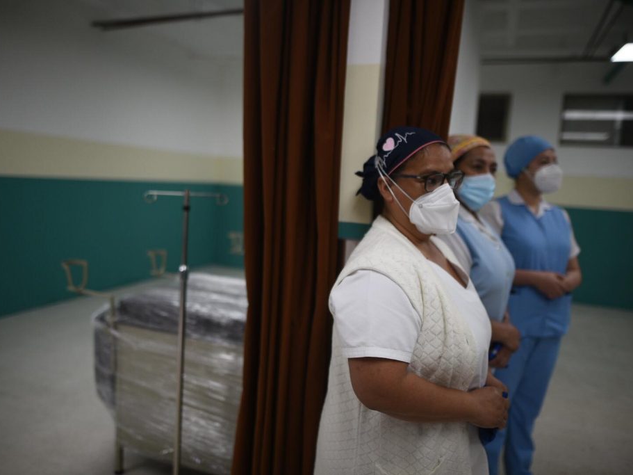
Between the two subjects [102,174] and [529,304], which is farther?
[102,174]

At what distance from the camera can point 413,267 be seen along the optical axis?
103 centimetres

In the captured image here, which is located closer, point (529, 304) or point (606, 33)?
point (529, 304)

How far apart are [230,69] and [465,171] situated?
18.4ft

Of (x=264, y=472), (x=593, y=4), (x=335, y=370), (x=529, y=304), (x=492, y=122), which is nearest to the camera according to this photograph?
(x=335, y=370)

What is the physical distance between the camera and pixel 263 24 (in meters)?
1.43

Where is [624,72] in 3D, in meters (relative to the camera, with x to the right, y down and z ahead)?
(3.80, -2.03, 5.42)

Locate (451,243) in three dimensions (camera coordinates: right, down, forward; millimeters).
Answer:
(468, 22, 1521)

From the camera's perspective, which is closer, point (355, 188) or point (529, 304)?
point (355, 188)

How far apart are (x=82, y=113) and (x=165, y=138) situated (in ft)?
4.21

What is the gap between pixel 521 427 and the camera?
2.03 metres

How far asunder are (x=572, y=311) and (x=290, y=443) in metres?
5.21

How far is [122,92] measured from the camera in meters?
5.07

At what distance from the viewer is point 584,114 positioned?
5.80 meters

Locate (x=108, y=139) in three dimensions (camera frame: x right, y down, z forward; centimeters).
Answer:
(-238, -112, 499)

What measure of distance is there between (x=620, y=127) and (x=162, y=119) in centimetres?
595

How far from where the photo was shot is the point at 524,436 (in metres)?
2.03

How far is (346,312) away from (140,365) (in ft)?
4.94

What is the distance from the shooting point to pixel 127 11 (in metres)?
4.67

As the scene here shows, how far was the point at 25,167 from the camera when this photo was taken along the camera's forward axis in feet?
13.5

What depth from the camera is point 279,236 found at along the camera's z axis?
1495 mm

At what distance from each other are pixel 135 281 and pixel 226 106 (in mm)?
2905

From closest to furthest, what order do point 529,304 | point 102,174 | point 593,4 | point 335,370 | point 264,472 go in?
point 335,370 < point 264,472 < point 529,304 < point 593,4 < point 102,174
